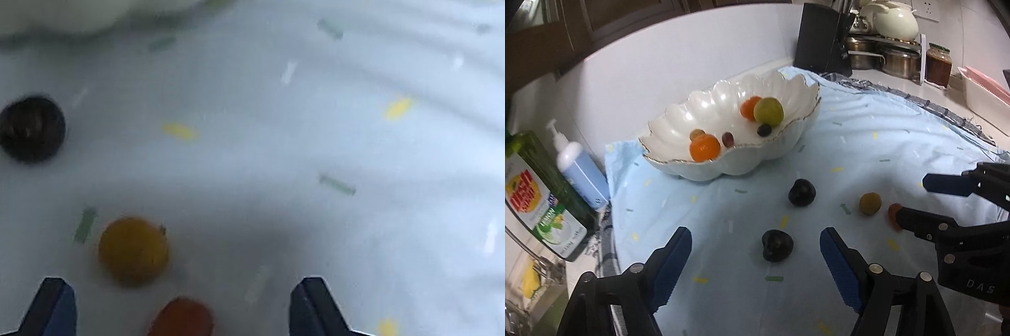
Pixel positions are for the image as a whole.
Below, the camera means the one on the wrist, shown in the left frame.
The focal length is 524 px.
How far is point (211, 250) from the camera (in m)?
0.179
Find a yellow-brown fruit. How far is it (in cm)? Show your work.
Position in the image: (133, 249)
Endpoints: (98, 251), (169, 251)
Size in pixels = 169 - 98 = 71 px
Real size ≈ 2.3 cm
Distance from the camera = focal length * real size / size in pixels = 524 * 2.3 / 71 = 17.0 cm
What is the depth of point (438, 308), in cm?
15.8
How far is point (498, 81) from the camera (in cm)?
23.9
